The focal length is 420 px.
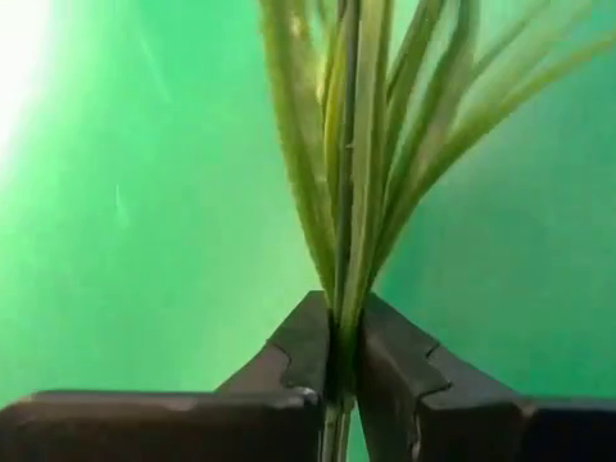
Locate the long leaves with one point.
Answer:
(367, 167)

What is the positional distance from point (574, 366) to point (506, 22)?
130 mm

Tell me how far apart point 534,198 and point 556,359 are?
5.6 centimetres

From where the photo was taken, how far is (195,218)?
0.183 metres

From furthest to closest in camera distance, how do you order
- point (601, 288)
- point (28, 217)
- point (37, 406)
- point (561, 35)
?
1. point (28, 217)
2. point (561, 35)
3. point (601, 288)
4. point (37, 406)

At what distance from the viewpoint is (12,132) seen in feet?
0.716

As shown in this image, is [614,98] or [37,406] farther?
[614,98]

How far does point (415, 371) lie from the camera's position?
64 millimetres

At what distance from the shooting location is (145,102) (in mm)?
201

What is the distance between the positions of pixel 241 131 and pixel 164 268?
0.231 ft

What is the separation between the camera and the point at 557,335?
0.466ft

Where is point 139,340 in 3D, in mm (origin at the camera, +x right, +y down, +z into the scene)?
(-75, 49, 179)

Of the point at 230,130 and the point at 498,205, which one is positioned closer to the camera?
the point at 498,205

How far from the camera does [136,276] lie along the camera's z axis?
0.607 feet

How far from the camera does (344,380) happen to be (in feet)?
0.263

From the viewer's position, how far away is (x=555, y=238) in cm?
14.7

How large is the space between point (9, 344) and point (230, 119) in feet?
0.505

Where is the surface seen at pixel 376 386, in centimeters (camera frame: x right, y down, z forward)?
(1.0, 2.4, 6.3)
